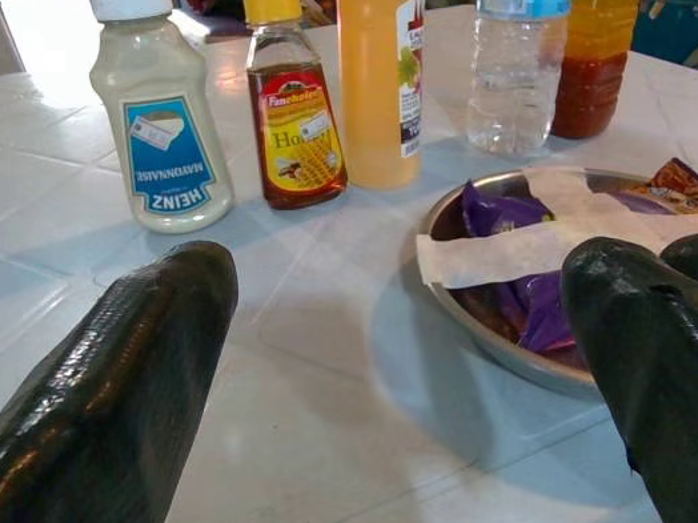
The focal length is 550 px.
- between pixel x=458, y=465 and pixel x=476, y=171 which is further from camera
Format: JSON
- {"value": "pixel x=476, y=171"}
- I want to know how far pixel x=546, y=483 is from the camera. (Unit: cm) Format: JSON
- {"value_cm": 18.5}
- Of pixel x=548, y=139 and pixel x=293, y=13, is the latter farther from the camera? Format: JSON
- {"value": false}
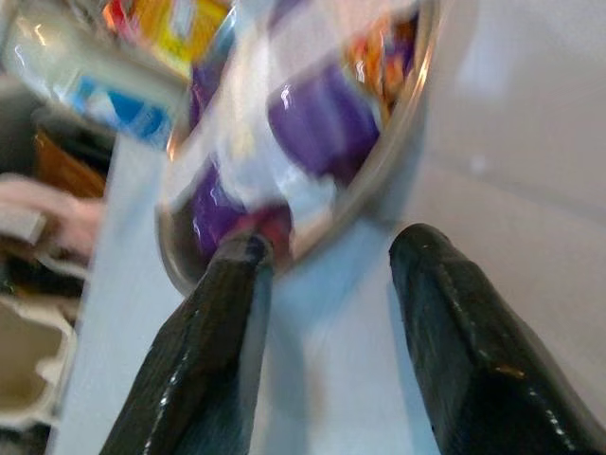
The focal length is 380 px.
- between pixel x=362, y=319 and pixel x=261, y=31 which is further from camera
Format: JSON
- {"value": "pixel x=261, y=31"}
- I want to know how far pixel x=557, y=205 is from the camera. (Unit: cm) Format: JSON
- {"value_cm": 8.6}
- Of pixel x=254, y=98 and pixel x=392, y=412, is the latter farther from the camera? Format: JSON
- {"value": false}
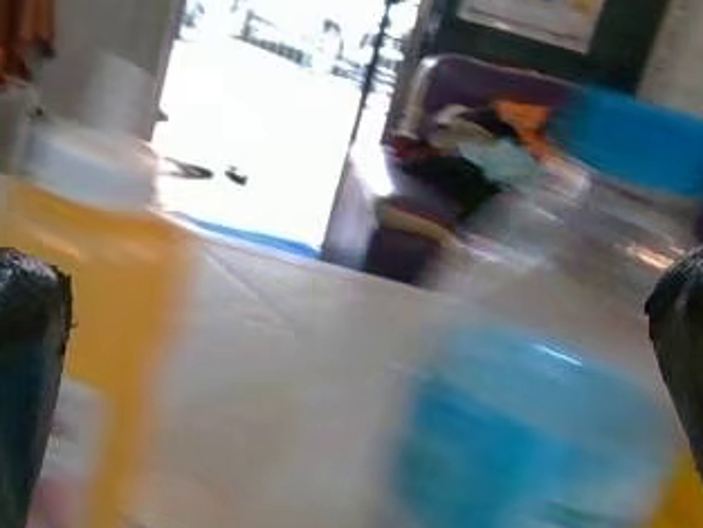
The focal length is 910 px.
- between pixel x=236, y=248 and pixel x=515, y=367 which is further from camera
Format: JSON
- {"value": "pixel x=236, y=248"}
- I want to know how far pixel x=499, y=270 is from the camera. (Unit: cm) Format: JSON
- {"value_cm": 20.5}
- Of pixel x=34, y=454 and pixel x=12, y=212, is the latter farther from the camera? Format: JSON
- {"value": true}
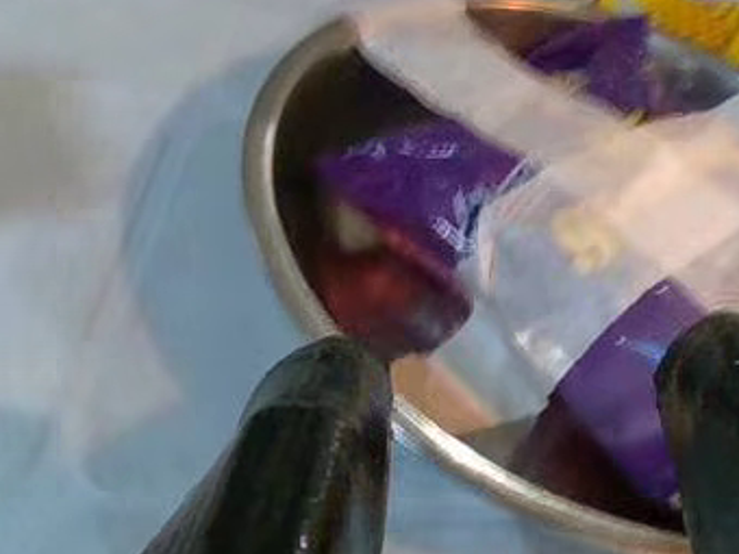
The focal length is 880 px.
- between pixel x=103, y=355 and pixel x=337, y=433 which is further from camera
Format: JSON
- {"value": "pixel x=103, y=355"}
- I want to know how far pixel x=416, y=355 is from the camera. (Unit: cm) Format: JSON
- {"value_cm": 17.9}
- Of pixel x=574, y=413 and pixel x=246, y=531, is the latter farther from the camera? Format: JSON
- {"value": false}
